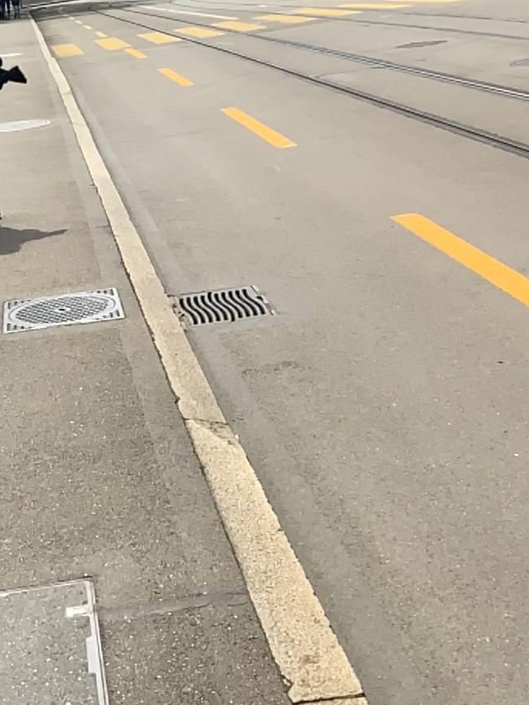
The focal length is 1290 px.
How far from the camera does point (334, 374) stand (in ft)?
15.0

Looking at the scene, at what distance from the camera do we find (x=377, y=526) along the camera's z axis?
348 centimetres

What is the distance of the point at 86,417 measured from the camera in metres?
4.19

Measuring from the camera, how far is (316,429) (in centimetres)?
412

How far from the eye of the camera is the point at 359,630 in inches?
117

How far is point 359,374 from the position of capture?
4.56 metres

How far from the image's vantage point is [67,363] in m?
4.73

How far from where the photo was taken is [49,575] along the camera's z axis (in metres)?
3.16

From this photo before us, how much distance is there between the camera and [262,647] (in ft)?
9.13
